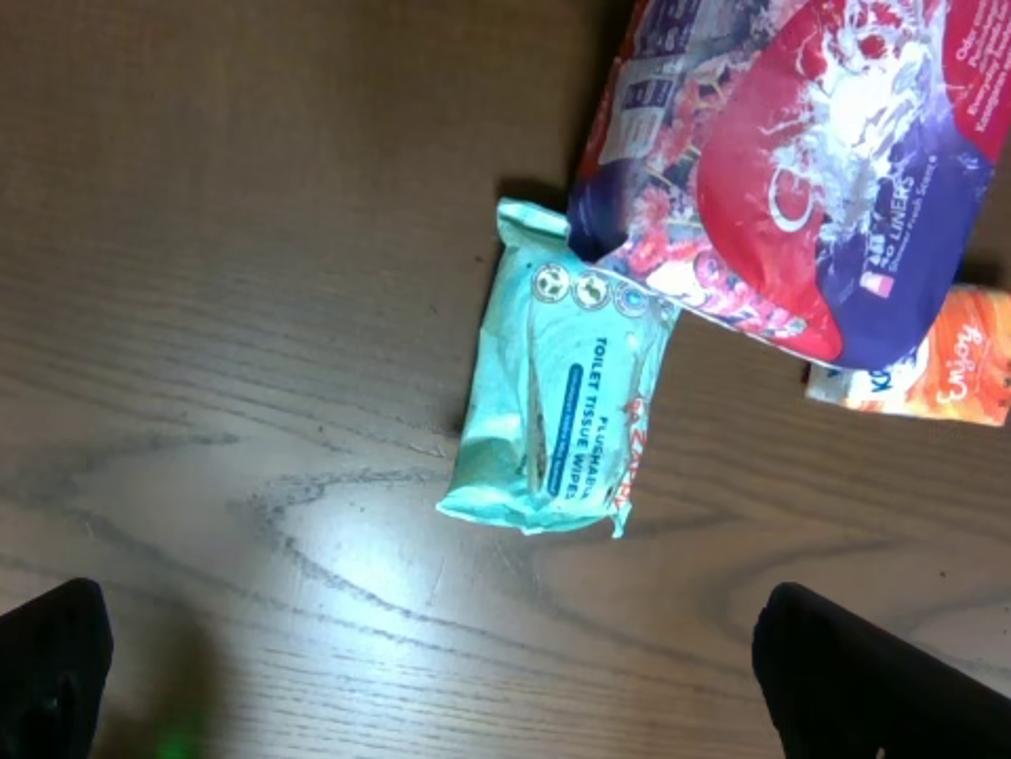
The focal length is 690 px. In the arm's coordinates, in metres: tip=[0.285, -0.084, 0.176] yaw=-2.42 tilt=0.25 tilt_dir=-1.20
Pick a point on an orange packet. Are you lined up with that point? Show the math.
Orange packet: pixel (955, 380)
Where the gripper would land: (386, 360)
Error right in the image ≈ 0.219 m
Error up in the image ≈ -0.002 m
Image right, in the arm's axes = (cos(yaw), sin(yaw)) = (cos(-2.42), sin(-2.42)) = (-0.751, -0.661)
Image up, in the arm's axes = (-sin(yaw), cos(yaw)) = (0.661, -0.751)
Move = error right × image right + error up × image up = 0.219 × (-0.751, -0.661) + (-0.002) × (0.661, -0.751) = (-0.166, -0.143) m
New position = tip + move = (0.285, -0.084) + (-0.166, -0.143) = (0.119, -0.227) m
Length of the move = √((-0.166)² + (-0.143)²) = 0.219 m
Lined up (within 0.02 m)? 0.219 ≥ 0.02, so no
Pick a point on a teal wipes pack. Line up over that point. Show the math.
Teal wipes pack: pixel (576, 329)
Where the gripper would land: (386, 360)
Error right in the image ≈ 0.068 m
Error up in the image ≈ 0.018 m
Image right, in the arm's axes = (cos(yaw), sin(yaw)) = (cos(-2.42), sin(-2.42)) = (-0.751, -0.661)
Image up, in the arm's axes = (-sin(yaw), cos(yaw)) = (0.661, -0.751)
Move = error right × image right + error up × image up = 0.068 × (-0.751, -0.661) + 0.018 × (0.661, -0.751) = (-0.039, -0.058) m
New position = tip + move = (0.285, -0.084) + (-0.039, -0.058) = (0.246, -0.142) m
Length of the move = √((-0.039)² + (-0.058)²) = 0.070 m
Already lined up (within 0.02 m)? 0.070 ≥ 0.02, so no
